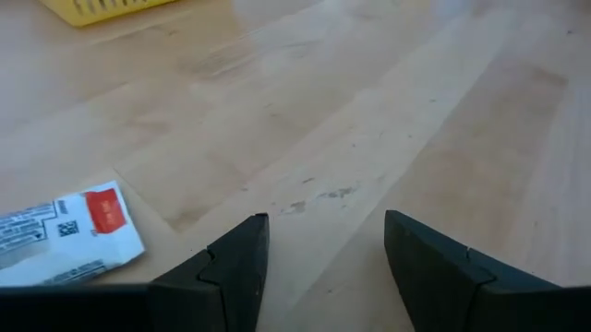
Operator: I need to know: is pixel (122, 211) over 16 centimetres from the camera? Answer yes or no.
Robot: no
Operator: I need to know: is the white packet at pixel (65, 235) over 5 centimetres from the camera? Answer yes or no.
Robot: yes
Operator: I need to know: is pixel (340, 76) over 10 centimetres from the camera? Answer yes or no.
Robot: yes
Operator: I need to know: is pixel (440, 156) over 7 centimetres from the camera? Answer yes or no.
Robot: yes
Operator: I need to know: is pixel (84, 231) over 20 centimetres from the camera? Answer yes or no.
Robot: no
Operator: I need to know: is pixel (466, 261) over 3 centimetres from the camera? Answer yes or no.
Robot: yes
